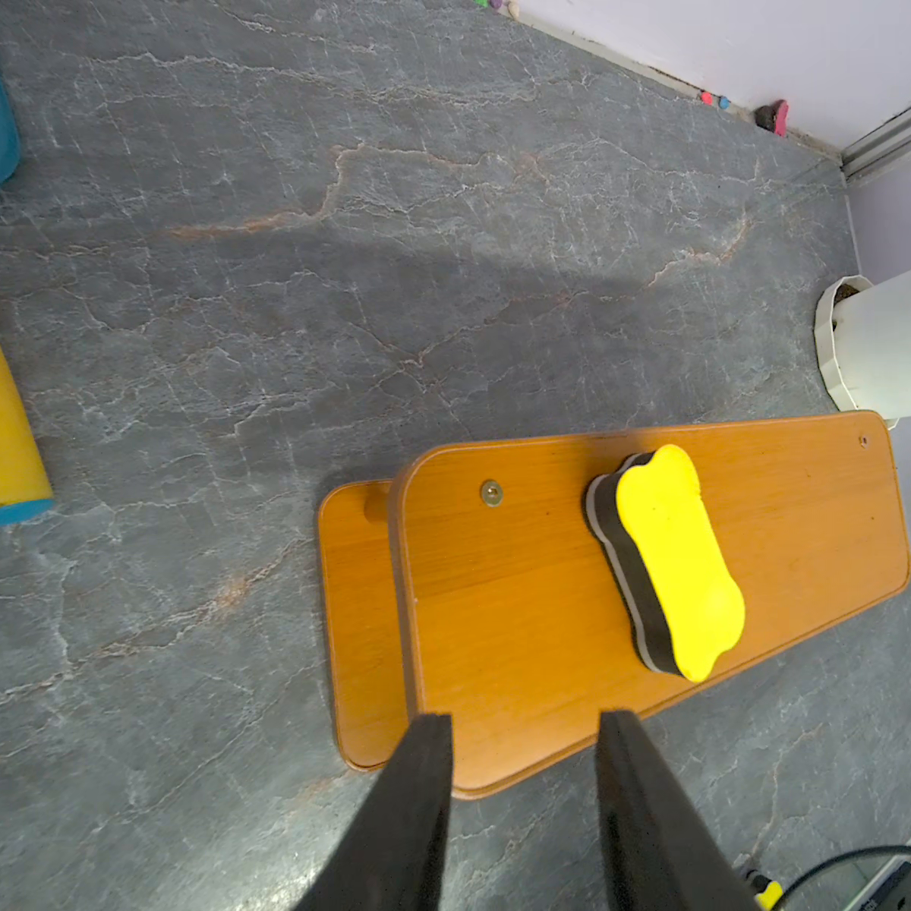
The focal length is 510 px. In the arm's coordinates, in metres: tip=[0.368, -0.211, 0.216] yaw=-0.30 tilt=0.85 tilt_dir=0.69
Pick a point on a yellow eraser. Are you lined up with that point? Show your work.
Yellow eraser: pixel (644, 501)
Where the gripper would land if lowered vertically: (413, 685)
Offset right in the picture: about 0.068 m
Offset up in the picture: about 0.048 m
Picture right, in the arm's axes = (cos(yaw), sin(yaw)) = (cos(-0.30), sin(-0.30)) = (0.955, -0.296)
Picture up, in the arm's axes = (-sin(yaw), cos(yaw)) = (0.296, 0.955)
Move = offset right * picture right + offset up * picture up = 0.068 * (0.955, -0.296) + 0.048 * (0.296, 0.955) = (0.079, 0.026) m
Target = tip + move = (0.368, -0.211) + (0.079, 0.026) = (0.447, -0.185) m
Length of the move = sqrt(0.079^2 + 0.026^2) = 0.083 m
Lined up (within 0.02 m)? 0.083 >= 0.02, so no
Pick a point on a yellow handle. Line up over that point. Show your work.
Yellow handle: pixel (1, 479)
Where the gripper would land if lowered vertically: (413, 685)
Offset right in the picture: about -0.119 m
Offset up in the picture: about 0.060 m
Picture right, in the arm's axes = (cos(yaw), sin(yaw)) = (cos(-0.30), sin(-0.30)) = (0.955, -0.296)
Picture up, in the arm's axes = (-sin(yaw), cos(yaw)) = (0.296, 0.955)
Move = offset right * picture right + offset up * picture up = -0.119 * (0.955, -0.296) + 0.060 * (0.296, 0.955) = (-0.096, 0.093) m
Target = tip + move = (0.368, -0.211) + (-0.096, 0.093) = (0.272, -0.118) m
Length of the move = sqrt((-0.096)^2 + 0.093^2) = 0.134 m
Lined up already (within 0.02 m)? 0.134 >= 0.02, so no
